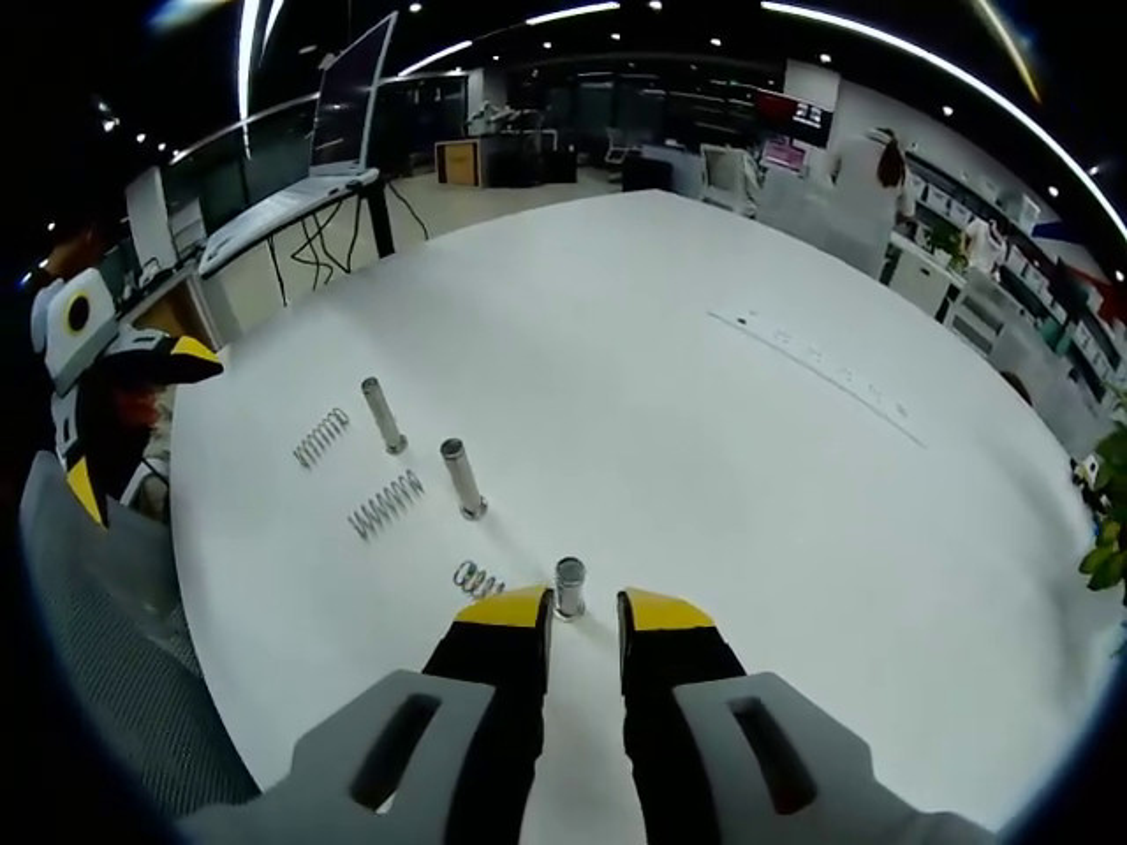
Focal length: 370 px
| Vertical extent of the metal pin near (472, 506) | 0.059 metres |
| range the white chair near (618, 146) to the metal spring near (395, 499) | 5.195 metres |
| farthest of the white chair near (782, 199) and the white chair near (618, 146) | the white chair near (618, 146) |
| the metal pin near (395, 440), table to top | 0.059 metres |
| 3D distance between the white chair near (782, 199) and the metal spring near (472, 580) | 1.269 metres |
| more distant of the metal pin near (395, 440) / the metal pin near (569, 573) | the metal pin near (395, 440) |
